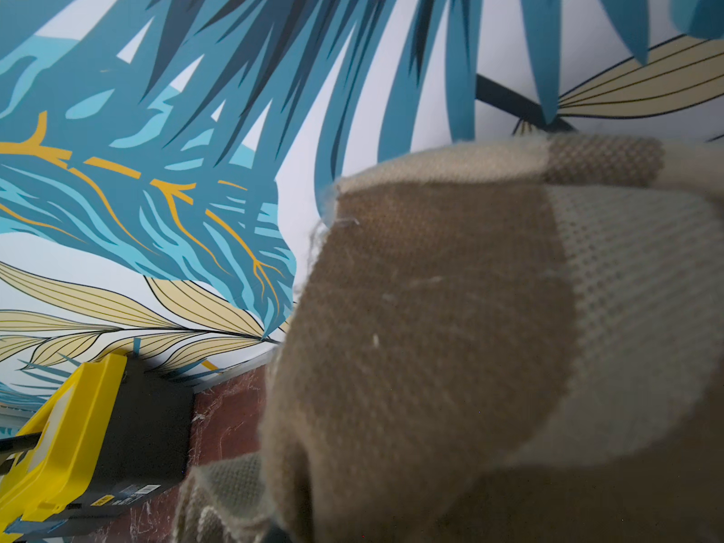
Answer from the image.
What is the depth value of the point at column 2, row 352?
About 423mm.
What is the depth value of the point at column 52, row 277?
About 315mm.
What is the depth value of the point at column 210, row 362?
About 506mm.
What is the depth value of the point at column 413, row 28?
About 190mm.
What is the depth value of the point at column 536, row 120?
About 245mm.
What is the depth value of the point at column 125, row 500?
About 433mm.
